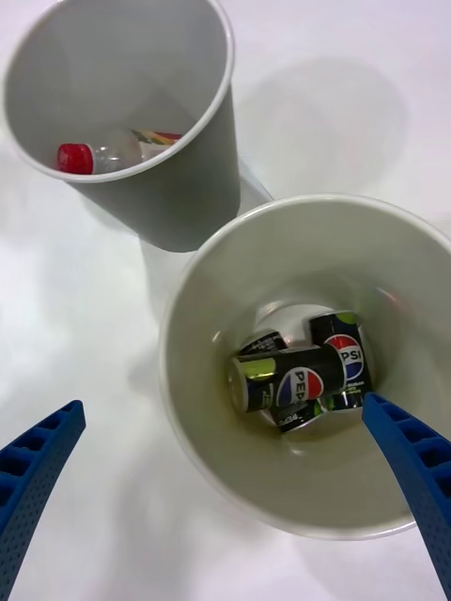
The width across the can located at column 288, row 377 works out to 0.05 meters.
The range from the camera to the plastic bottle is 0.42 meters.
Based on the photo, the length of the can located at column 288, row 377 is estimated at 0.11 meters.
